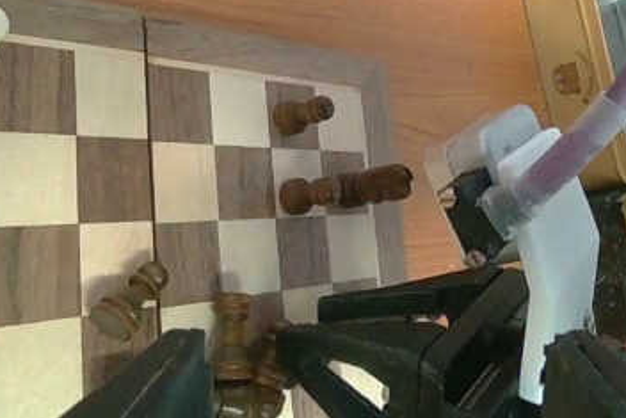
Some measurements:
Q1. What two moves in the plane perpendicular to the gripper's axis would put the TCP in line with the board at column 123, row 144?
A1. Left: 9.3 centimeters, down: 4.2 centimeters

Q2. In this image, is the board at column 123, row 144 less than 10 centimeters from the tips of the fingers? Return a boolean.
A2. False

